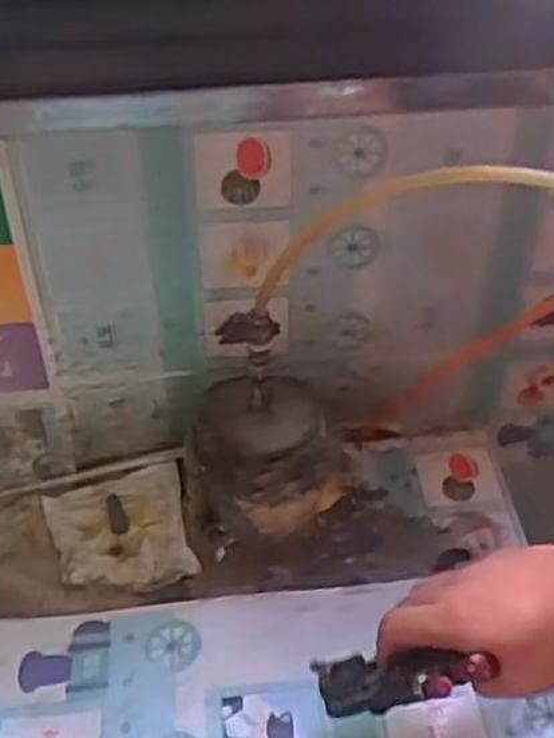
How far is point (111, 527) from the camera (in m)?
0.692
